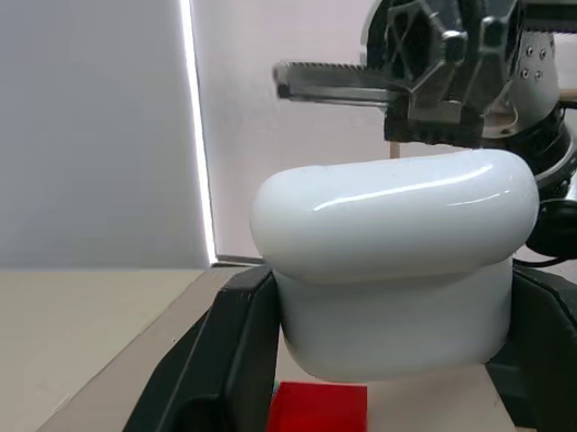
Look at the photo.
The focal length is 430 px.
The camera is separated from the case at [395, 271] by 7.8 centimeters.
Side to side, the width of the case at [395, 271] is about 4.7 centimeters.
